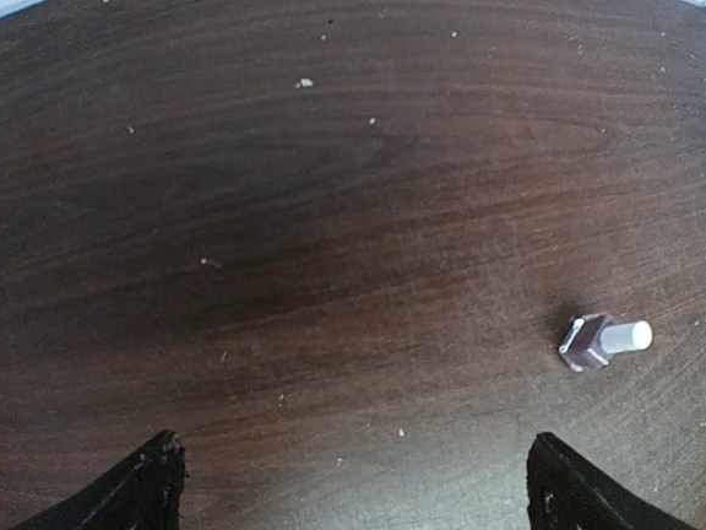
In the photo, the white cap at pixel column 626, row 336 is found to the right of the gripper.
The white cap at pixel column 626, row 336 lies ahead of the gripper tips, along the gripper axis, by 10 cm.
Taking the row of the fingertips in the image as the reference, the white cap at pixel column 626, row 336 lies above it.
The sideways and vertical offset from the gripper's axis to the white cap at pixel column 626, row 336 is 15 cm to the right and 4 cm down.
